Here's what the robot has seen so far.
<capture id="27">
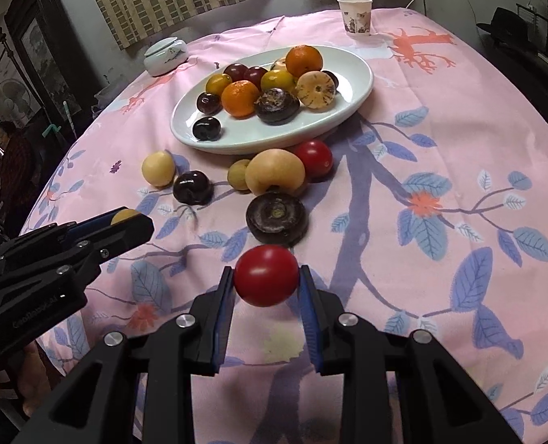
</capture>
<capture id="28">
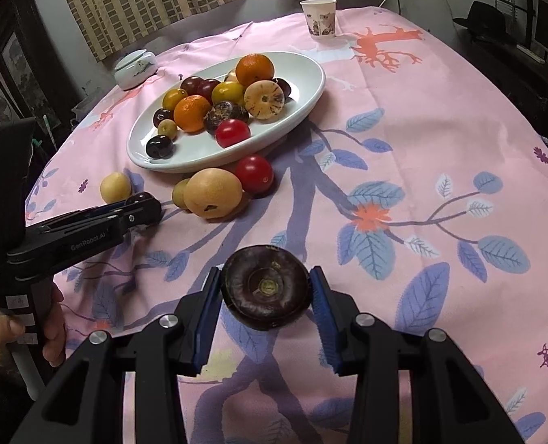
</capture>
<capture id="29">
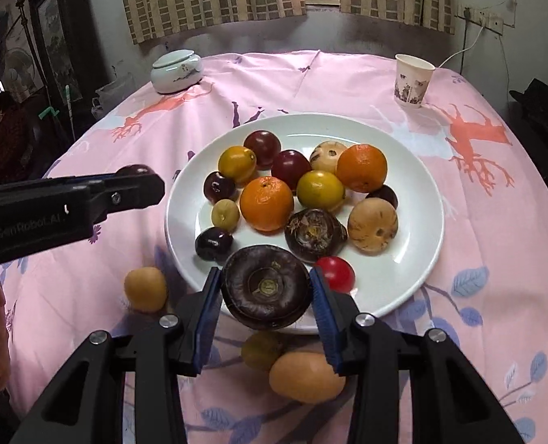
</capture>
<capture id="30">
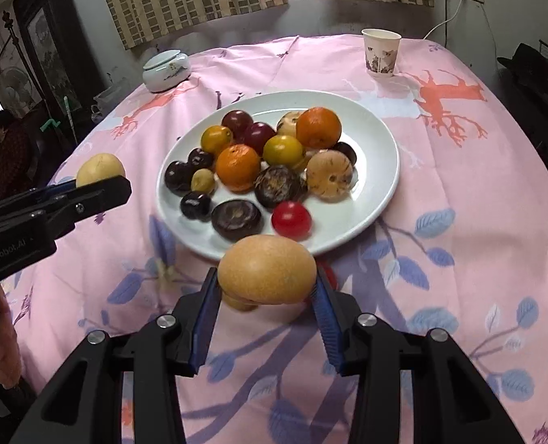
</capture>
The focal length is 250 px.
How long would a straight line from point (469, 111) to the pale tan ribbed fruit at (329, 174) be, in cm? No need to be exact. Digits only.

28

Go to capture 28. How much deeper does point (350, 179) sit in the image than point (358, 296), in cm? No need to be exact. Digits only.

5

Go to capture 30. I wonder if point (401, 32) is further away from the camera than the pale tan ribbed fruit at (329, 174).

Yes.

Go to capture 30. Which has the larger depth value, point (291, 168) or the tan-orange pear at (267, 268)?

point (291, 168)

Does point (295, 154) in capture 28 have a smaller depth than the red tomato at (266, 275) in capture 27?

No.

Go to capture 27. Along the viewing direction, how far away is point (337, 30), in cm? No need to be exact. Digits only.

42

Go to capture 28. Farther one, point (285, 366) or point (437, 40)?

point (437, 40)

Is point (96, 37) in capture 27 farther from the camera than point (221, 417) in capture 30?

Yes.

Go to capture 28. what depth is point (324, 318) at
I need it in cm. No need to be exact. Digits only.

9

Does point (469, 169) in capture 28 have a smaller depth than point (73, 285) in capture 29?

Yes.

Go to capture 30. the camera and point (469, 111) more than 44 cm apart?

No.

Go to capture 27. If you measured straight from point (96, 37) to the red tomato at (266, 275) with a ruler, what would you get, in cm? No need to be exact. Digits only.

185

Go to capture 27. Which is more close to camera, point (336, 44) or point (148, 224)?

point (148, 224)

